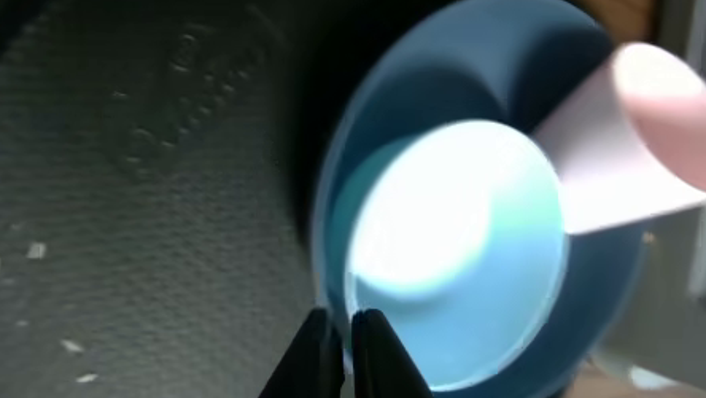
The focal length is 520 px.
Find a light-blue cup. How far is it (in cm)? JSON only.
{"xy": [446, 231], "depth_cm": 26.4}
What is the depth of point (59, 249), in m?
0.20
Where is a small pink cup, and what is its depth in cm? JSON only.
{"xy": [640, 140], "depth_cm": 20.5}
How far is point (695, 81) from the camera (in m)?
0.24
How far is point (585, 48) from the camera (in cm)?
25.3
